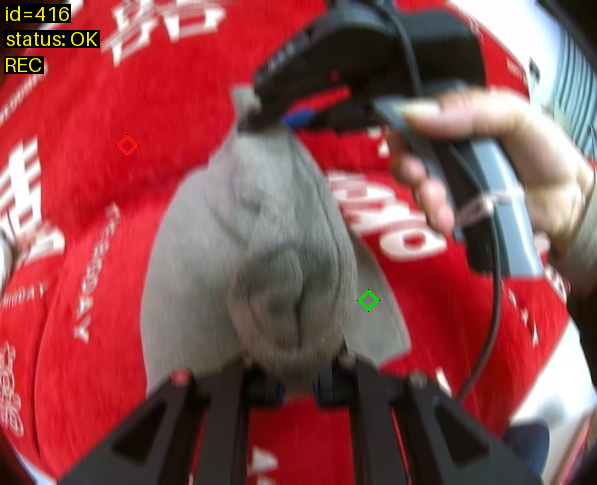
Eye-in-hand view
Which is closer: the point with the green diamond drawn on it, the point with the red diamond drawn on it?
The point with the green diamond drawn on it.

